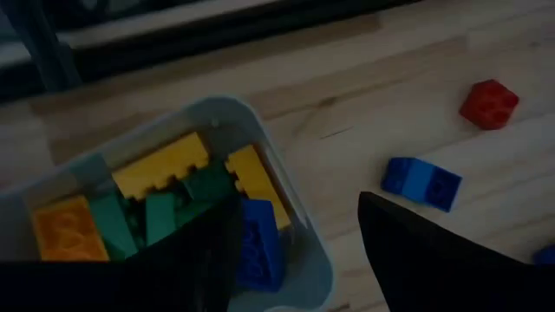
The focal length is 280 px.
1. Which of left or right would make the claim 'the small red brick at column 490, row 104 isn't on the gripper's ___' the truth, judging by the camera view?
left
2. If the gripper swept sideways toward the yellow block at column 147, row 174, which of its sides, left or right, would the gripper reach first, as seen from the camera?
right
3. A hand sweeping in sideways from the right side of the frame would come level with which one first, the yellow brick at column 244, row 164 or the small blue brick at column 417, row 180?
the small blue brick
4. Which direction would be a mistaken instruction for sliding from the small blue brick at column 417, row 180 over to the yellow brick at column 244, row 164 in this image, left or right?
right
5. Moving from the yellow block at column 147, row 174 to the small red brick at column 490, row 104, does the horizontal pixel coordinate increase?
yes
